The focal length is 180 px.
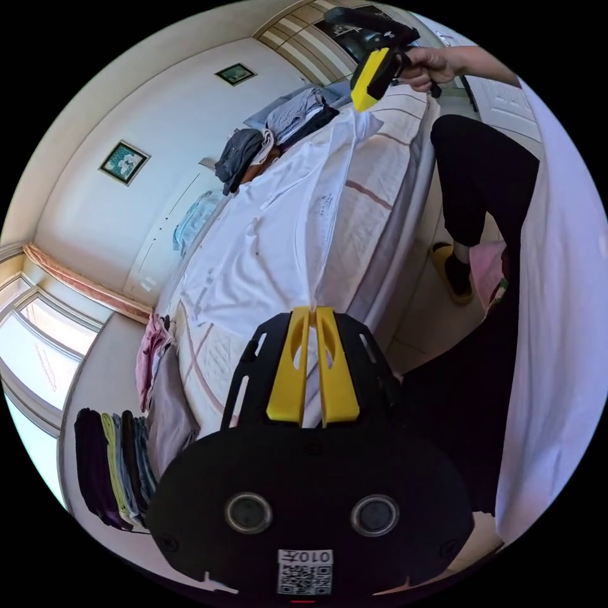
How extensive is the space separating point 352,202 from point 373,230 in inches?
2.19

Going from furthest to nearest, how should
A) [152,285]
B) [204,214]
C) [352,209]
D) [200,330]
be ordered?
1. [152,285]
2. [204,214]
3. [200,330]
4. [352,209]

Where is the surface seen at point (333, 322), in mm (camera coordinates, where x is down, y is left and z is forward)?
(7, -17, 107)

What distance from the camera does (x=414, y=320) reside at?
2.232 feet

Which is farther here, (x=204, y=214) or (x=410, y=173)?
(x=204, y=214)

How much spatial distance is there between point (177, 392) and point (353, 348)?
0.395m

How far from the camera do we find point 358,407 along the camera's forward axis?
6.3 centimetres

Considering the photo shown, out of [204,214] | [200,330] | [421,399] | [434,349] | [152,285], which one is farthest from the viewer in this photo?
[152,285]

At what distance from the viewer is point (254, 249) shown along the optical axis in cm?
30.5

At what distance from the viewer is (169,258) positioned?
2007mm

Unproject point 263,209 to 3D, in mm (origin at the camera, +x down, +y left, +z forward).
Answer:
(-242, 102, 377)

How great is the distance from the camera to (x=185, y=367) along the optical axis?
34.3cm

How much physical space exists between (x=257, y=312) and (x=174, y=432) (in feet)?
1.010

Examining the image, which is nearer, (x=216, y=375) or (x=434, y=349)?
(x=216, y=375)

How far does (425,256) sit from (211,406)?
0.961 metres

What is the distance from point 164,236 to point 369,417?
2834 millimetres

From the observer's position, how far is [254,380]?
73 mm

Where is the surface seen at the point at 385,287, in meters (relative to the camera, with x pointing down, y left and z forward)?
(-0.040, -0.134, 0.283)

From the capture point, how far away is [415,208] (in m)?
0.292

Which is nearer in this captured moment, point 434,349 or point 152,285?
point 434,349

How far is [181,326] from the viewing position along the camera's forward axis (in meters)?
0.526

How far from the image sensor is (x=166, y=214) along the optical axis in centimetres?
171.5

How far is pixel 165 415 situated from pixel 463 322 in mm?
1008
